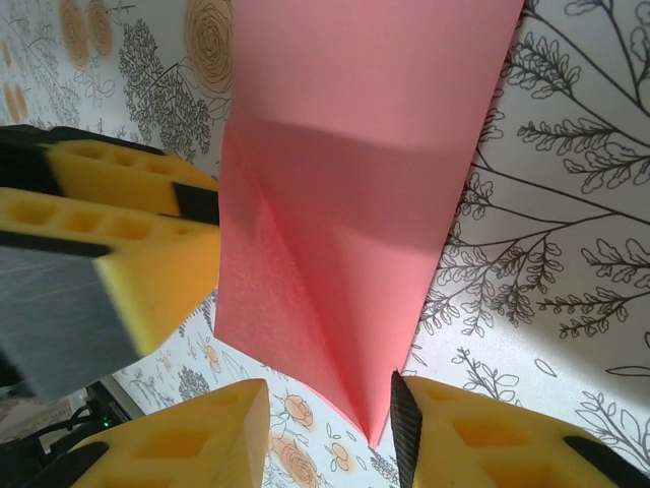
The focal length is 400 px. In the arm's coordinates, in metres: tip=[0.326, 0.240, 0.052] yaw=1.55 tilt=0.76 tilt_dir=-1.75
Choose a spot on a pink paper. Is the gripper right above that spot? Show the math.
Pink paper: pixel (362, 97)
Where the gripper would land: (421, 327)
Error right in the image ≈ -0.021 m
Error up in the image ≈ 0.067 m
Image right, in the arm's axes = (cos(yaw), sin(yaw)) = (cos(1.55), sin(1.55)) = (0.021, 1.000)
Image up, in the arm's axes = (-sin(yaw), cos(yaw)) = (-1.000, 0.021)
Move = error right × image right + error up × image up = -0.021 × (0.021, 1.000) + 0.067 × (-1.000, 0.021) = (-0.067, -0.020) m
Goal = tip + move = (0.326, 0.240) + (-0.067, -0.020) = (0.259, 0.220) m
Distance to move = √((-0.067)² + (-0.020)²) = 0.070 m
Lined up (within 0.02 m)? 0.070 ≥ 0.02, so no
